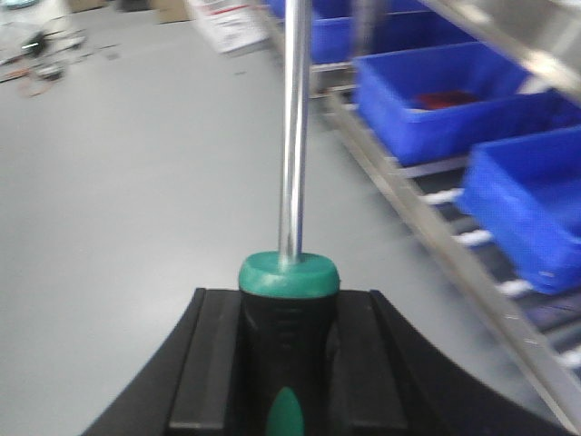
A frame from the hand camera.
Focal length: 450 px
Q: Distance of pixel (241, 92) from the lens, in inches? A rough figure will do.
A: Pixel (241, 92) sits about 84in away.
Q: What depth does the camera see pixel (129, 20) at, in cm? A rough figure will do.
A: It's about 275cm away.
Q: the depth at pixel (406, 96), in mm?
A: Approximately 1438mm.
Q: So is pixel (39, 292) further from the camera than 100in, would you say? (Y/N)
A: N
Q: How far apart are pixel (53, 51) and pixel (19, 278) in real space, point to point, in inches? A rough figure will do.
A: I'd say 64in.
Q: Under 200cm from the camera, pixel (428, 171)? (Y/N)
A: Y
